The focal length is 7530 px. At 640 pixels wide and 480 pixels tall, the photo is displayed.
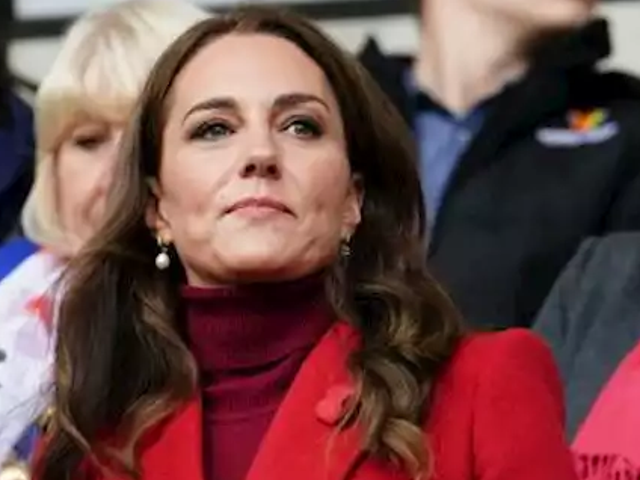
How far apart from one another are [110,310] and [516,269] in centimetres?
292

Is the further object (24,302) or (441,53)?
(441,53)

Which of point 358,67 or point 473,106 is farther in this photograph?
point 473,106

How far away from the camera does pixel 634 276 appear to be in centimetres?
1006

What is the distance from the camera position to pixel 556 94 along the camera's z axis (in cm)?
1162

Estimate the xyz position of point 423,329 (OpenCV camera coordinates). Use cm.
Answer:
(11, 9, 794)

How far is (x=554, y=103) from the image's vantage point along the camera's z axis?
1161 centimetres

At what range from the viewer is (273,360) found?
7997 millimetres

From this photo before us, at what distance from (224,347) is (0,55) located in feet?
13.5

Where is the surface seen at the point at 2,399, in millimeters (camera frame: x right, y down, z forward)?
(-415, 208, 9844)

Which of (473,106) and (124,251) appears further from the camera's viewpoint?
(473,106)

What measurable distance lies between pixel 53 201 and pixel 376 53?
1.68m

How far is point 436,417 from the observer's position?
25.4 ft

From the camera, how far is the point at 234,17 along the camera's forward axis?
27.5 feet

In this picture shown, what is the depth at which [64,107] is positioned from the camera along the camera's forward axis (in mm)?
10490

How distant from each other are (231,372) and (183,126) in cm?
31

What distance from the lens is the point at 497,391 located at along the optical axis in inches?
304

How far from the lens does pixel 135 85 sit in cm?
1040

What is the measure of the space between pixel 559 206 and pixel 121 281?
3.03 meters

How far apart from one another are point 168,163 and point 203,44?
0.66 ft

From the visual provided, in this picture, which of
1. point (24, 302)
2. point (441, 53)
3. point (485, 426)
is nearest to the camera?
point (485, 426)

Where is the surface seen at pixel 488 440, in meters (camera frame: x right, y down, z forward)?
(0.17, 0.20, 7.67)

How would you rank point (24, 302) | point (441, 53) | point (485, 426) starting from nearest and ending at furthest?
point (485, 426) < point (24, 302) < point (441, 53)
